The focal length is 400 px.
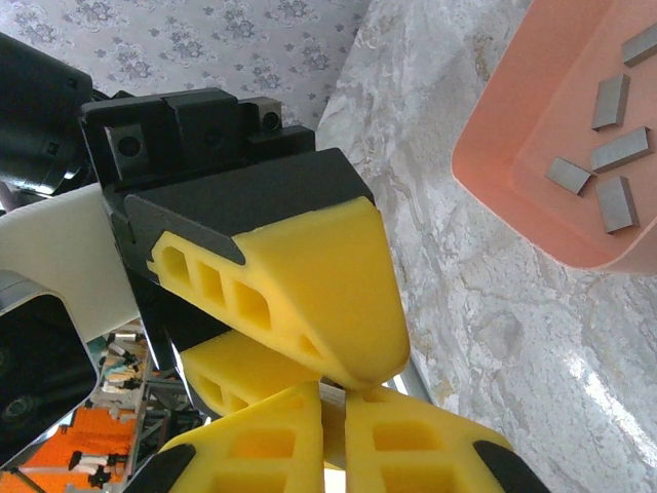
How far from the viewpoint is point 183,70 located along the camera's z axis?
614 millimetres

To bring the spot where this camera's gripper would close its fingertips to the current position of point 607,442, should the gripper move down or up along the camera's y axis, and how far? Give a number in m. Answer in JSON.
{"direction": "down", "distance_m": 0.052}

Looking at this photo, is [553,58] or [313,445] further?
[553,58]

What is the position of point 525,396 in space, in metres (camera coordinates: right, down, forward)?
(0.107, 0.082, 0.219)

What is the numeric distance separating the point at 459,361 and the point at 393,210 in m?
0.167

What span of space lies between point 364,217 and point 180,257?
4.6 centimetres

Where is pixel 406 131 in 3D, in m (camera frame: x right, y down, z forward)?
(0.076, -0.115, 0.400)

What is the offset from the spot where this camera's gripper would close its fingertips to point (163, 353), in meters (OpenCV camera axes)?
(-0.058, 0.001, 0.042)

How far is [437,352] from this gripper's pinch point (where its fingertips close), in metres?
0.215

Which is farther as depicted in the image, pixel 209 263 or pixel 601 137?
pixel 601 137

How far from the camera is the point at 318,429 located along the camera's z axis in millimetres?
70

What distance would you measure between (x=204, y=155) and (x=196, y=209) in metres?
0.042

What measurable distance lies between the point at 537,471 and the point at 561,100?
209 mm

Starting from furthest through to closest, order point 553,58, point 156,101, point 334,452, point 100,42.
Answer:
point 100,42
point 553,58
point 156,101
point 334,452

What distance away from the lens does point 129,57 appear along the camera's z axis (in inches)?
23.18

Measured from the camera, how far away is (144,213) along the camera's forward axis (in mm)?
92

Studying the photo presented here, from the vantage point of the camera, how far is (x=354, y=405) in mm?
77

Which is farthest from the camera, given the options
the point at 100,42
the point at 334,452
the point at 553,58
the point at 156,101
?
the point at 100,42

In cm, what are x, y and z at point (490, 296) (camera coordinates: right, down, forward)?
(10.3, 3.2, 25.7)

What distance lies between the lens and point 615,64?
0.695 feet

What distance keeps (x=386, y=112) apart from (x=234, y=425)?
42.9 centimetres

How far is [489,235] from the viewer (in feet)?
0.884

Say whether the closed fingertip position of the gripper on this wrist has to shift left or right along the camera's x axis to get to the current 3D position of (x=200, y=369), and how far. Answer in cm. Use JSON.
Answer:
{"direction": "left", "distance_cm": 3.8}

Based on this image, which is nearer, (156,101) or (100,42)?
(156,101)

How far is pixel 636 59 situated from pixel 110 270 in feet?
0.841

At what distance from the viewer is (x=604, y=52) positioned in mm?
219

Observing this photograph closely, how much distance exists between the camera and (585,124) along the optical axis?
21.9cm
